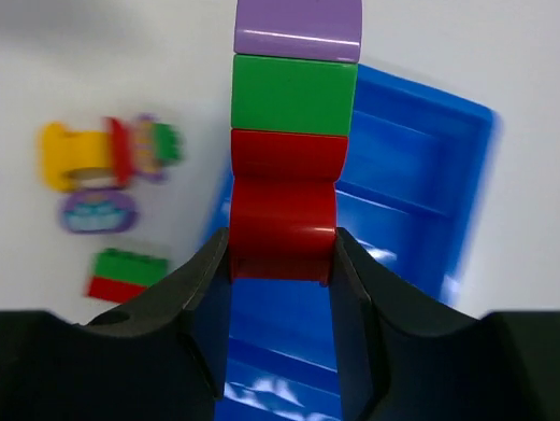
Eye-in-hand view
Query: With the camera as the reference point, is the blue tray located at x=420, y=139 closer or farther than the purple lego located at x=307, y=18?
Result: Farther
Query: Across the image, toward the purple lego located at x=307, y=18, which way does the blue tray located at x=420, y=139 need to go? Left or right?
Result: Left
Query: Moving the blue tray located at x=420, y=139 toward the green lego located at x=291, y=96: is that a move to the left or to the right in this view?
Result: Left
Query: Is the green lego located at x=291, y=96 over 3.7cm across? Answer yes or no.
Result: No
Query: Look at the green lego located at x=291, y=96. Is the blue tray located at x=420, y=139 farther from the camera than that, or closer?
Result: Farther
Query: The purple lego located at x=307, y=18 doesn't move. Which direction in the frame, up or down, does the green lego located at x=291, y=96 have to travel to reach it?
Result: Up
